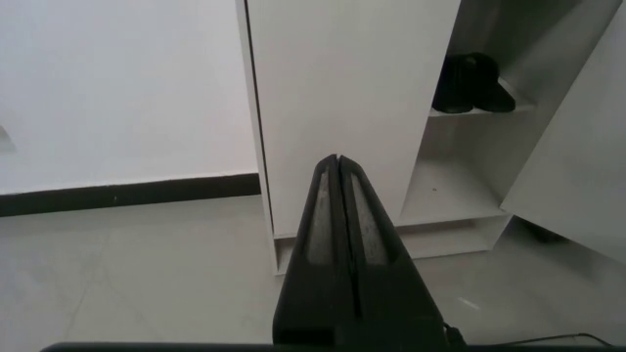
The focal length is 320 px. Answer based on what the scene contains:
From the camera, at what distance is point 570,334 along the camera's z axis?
0.727 metres

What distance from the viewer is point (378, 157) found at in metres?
0.560

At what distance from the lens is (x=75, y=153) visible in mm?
831

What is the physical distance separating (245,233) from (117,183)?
394 mm

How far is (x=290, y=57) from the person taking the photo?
1.350 feet

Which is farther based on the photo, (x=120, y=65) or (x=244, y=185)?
(x=244, y=185)

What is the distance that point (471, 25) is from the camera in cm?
76.7

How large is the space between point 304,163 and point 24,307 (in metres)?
0.782

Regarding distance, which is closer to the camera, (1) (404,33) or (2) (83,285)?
(1) (404,33)

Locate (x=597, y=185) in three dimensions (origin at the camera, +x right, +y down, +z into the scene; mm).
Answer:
(548, 9, 606)

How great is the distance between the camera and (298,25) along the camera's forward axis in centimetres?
38.8

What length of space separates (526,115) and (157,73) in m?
0.825

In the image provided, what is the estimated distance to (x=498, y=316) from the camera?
748 mm

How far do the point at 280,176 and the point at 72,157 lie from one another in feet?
2.151

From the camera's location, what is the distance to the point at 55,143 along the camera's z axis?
0.806 meters

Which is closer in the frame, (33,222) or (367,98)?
(367,98)

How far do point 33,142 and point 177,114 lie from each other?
372mm

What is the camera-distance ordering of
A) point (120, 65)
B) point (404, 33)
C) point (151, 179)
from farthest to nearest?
point (151, 179), point (120, 65), point (404, 33)

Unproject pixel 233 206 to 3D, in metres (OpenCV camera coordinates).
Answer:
(-0.234, 0.078, 0.947)

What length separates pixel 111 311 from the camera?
0.740 metres

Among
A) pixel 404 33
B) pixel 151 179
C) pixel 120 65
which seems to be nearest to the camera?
pixel 404 33

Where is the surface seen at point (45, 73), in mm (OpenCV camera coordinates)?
(-591, -236, 698)

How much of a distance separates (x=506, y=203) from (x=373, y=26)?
0.562 metres
